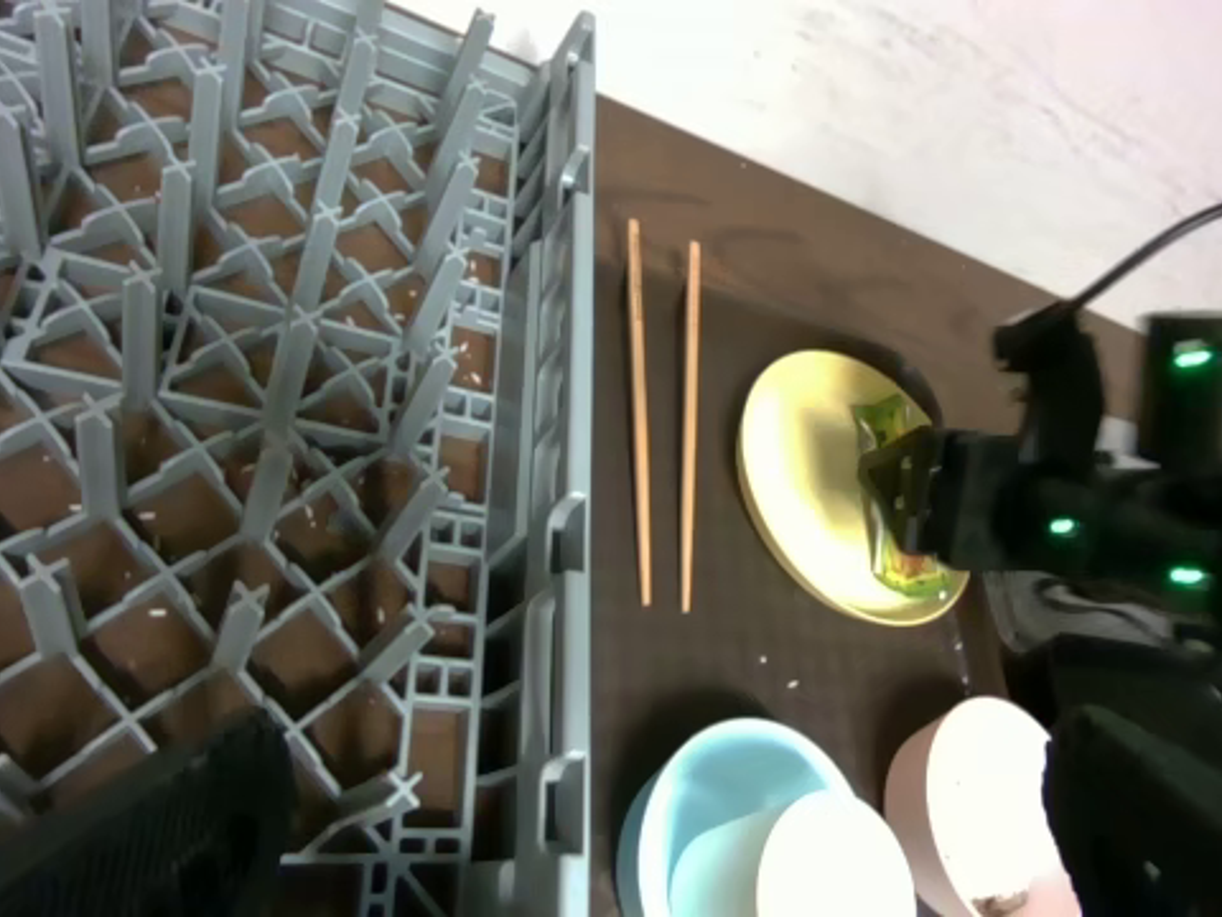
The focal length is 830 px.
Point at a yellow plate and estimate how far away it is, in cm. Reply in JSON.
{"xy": [795, 441], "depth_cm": 52.0}
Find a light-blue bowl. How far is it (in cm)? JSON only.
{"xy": [749, 765], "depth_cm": 37.8}
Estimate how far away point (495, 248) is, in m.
0.454
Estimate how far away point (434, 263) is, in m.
0.421
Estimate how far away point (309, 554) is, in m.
0.345
